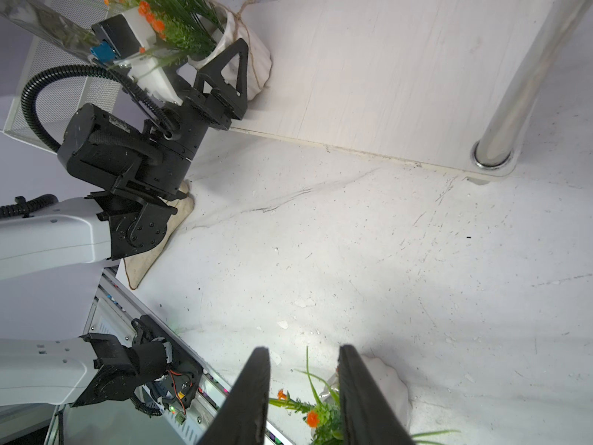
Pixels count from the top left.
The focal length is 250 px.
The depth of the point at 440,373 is 27.6 cm.
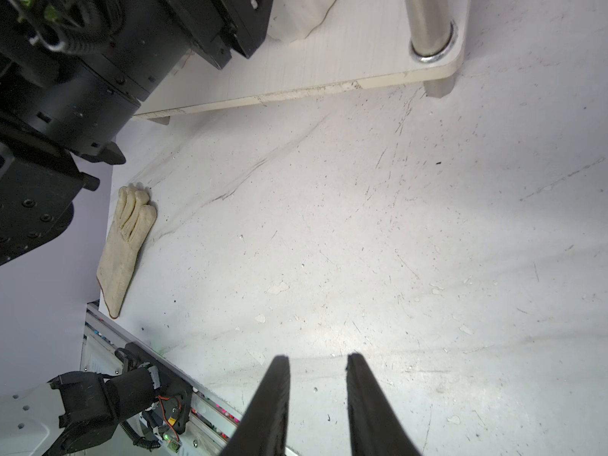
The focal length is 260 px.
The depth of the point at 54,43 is 12.2 cm.
